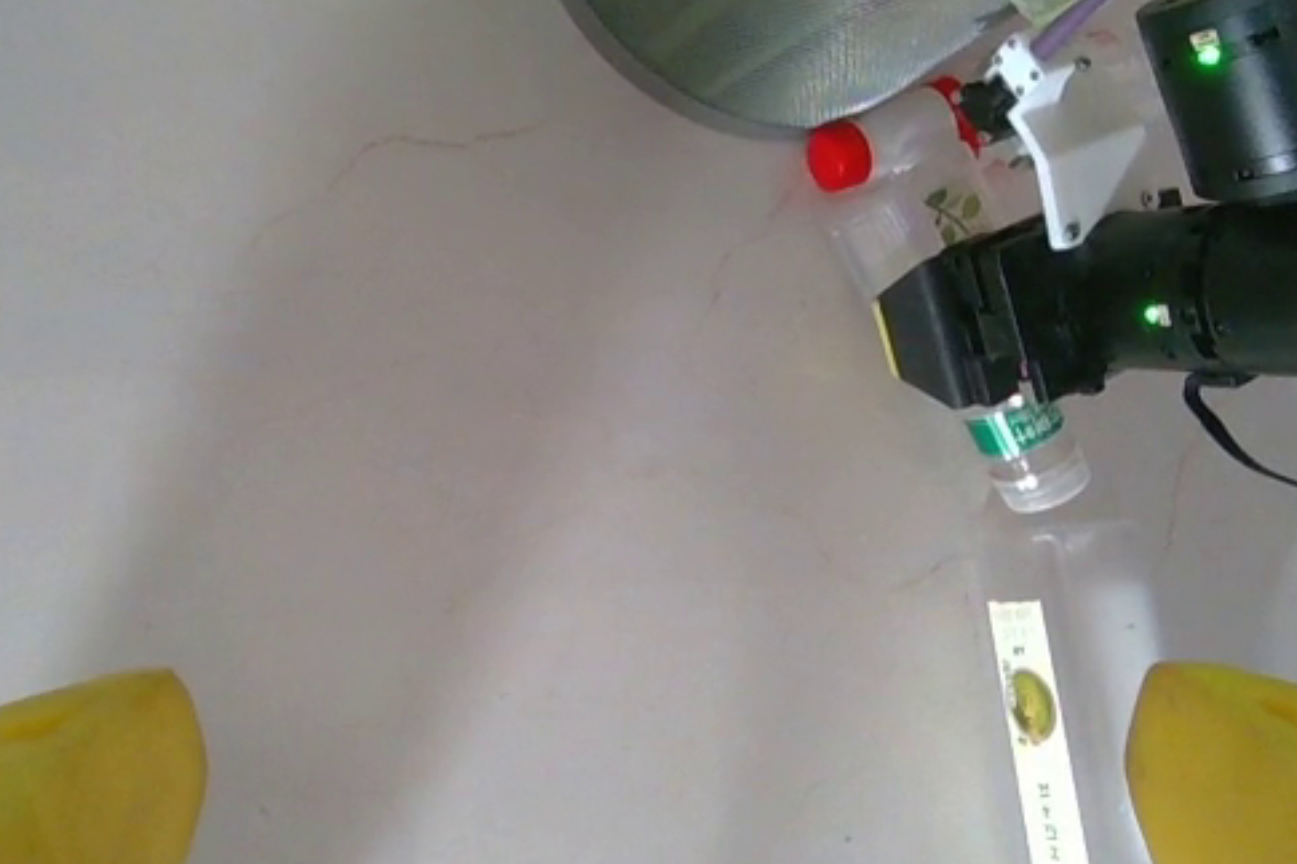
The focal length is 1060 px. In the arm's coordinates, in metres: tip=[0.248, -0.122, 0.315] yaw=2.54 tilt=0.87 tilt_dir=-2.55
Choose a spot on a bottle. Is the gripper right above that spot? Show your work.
Bottle: pixel (1063, 664)
Spot straight below the gripper: (308, 714)
Offset right in the picture ≈ 0.308 m
Offset up in the picture ≈ 0.018 m
Picture right, in the arm's axes = (cos(yaw), sin(yaw)) = (cos(2.54), sin(2.54)) = (-0.824, 0.566)
Picture up, in the arm's axes = (-sin(yaw), cos(yaw)) = (-0.566, -0.824)
Move = offset right × picture right + offset up × picture up = 0.308 × (-0.824, 0.566) + 0.018 × (-0.566, -0.824) = (-0.264, 0.159) m
New position = tip + move = (0.248, -0.122) + (-0.264, 0.159) = (-0.016, 0.037) m
Length of the move = √((-0.264)² + 0.159²) = 0.308 m
Lined up (within 0.02 m)? 0.308 ≥ 0.02, so no
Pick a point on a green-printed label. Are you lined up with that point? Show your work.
Green-printed label: pixel (1009, 432)
Spot straight below the gripper: (308, 714)
Offset right in the picture ≈ 0.243 m
Offset up in the picture ≈ 0.101 m
Picture right, in the arm's axes = (cos(yaw), sin(yaw)) = (cos(2.54), sin(2.54)) = (-0.824, 0.566)
Picture up, in the arm's axes = (-sin(yaw), cos(yaw)) = (-0.566, -0.824)
Move = offset right × picture right + offset up × picture up = 0.243 × (-0.824, 0.566) + 0.101 × (-0.566, -0.824) = (-0.257, 0.054) m
New position = tip + move = (0.248, -0.122) + (-0.257, 0.054) = (-0.009, -0.068) m
Length of the move = √((-0.257)² + 0.054²) = 0.263 m
Lined up (within 0.02 m)? 0.263 ≥ 0.02, so no
